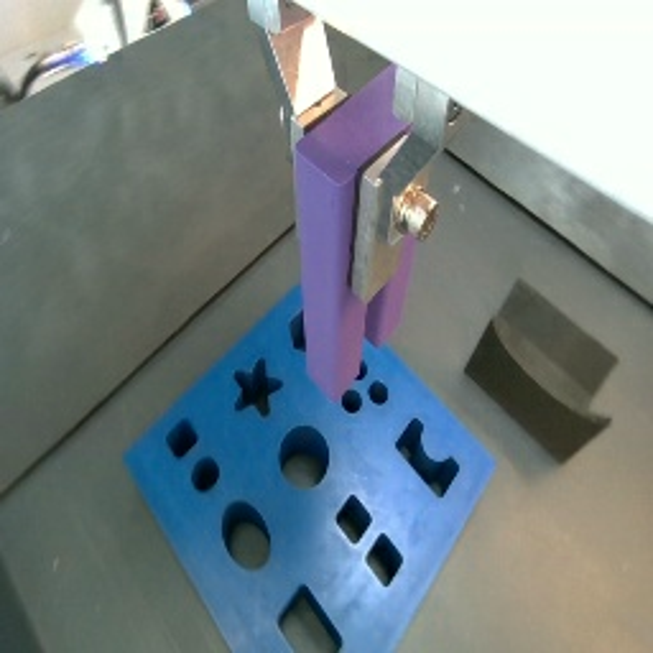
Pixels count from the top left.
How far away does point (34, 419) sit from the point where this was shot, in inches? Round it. 15
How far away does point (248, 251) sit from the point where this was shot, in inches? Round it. 19
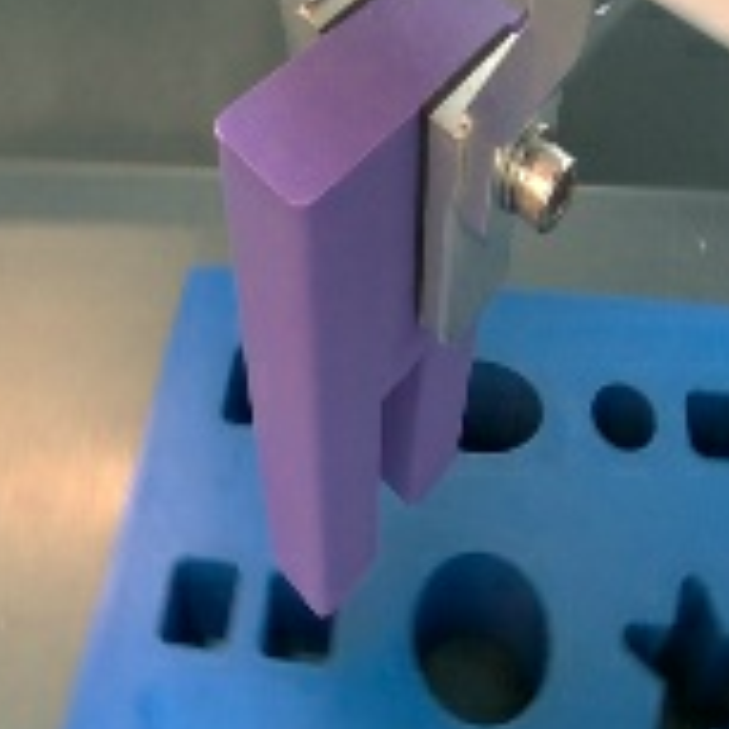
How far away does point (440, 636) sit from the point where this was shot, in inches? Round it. 10
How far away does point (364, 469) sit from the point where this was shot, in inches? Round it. 6
